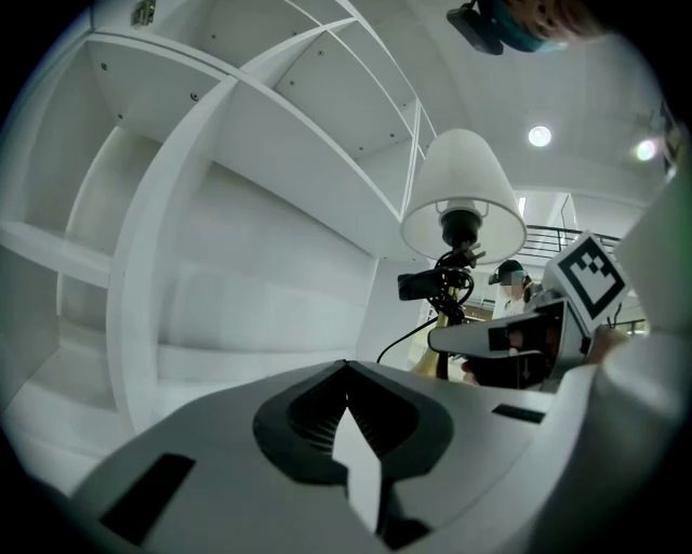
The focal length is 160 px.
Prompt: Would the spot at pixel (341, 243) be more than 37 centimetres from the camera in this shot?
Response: yes

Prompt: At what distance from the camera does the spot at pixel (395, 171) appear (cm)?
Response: It's about 41.9 centimetres away.

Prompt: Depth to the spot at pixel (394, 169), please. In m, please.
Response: About 0.423 metres.

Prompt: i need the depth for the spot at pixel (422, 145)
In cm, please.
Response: Somewhere near 65.9 centimetres.

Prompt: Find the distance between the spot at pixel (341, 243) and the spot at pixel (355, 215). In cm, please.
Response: Just about 19.2 centimetres.

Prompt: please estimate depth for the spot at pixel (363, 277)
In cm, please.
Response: Maybe 70.9 centimetres.

